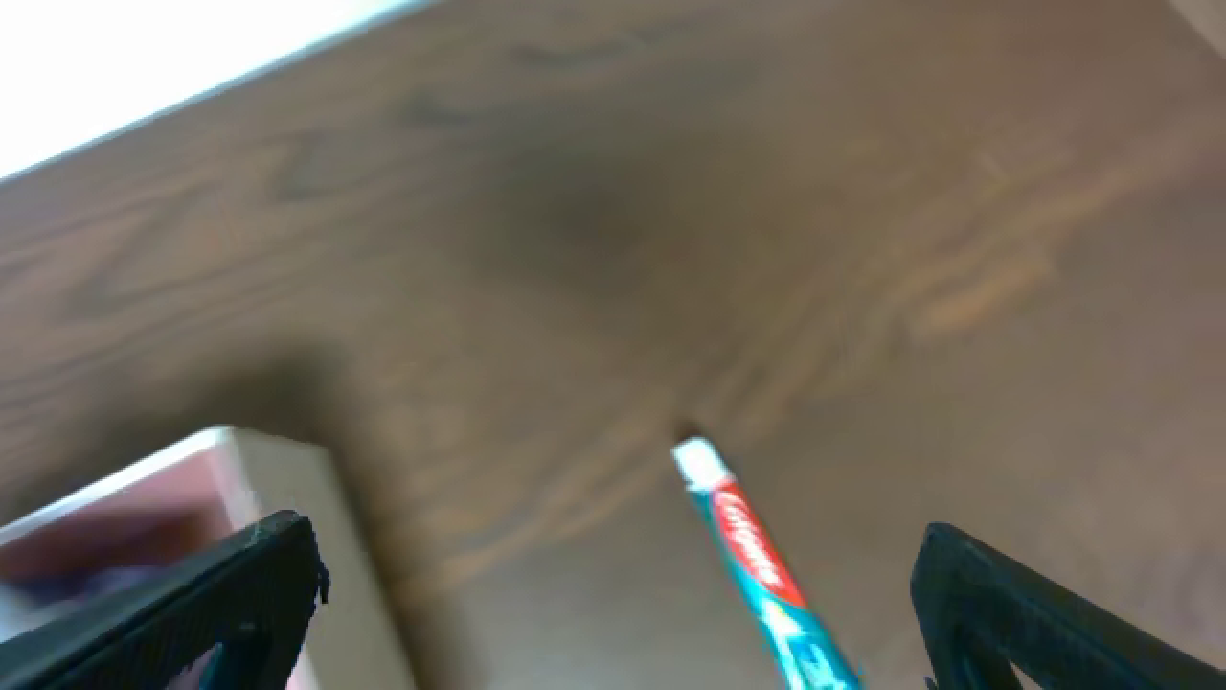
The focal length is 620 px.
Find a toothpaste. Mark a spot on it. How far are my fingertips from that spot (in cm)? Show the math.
Where the fingertips would meet: at (606, 570), depth: about 9.5 cm
Toothpaste: at (713, 480), depth: about 30.7 cm
Forward = object depth - fingertip depth = 30.7 - 9.5 = 21.2 cm
Right of the fingertips: about 5.3 cm
Down from the fingertips: about 3.3 cm
Total distance = sqrt(forward^2 + right^2 + down^2) = sqrt(21.2^2 + 5.3^2 + 3.3^2) = 22.1 cm
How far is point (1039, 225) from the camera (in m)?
0.358
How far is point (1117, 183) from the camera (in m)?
0.364
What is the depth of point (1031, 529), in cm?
31.3
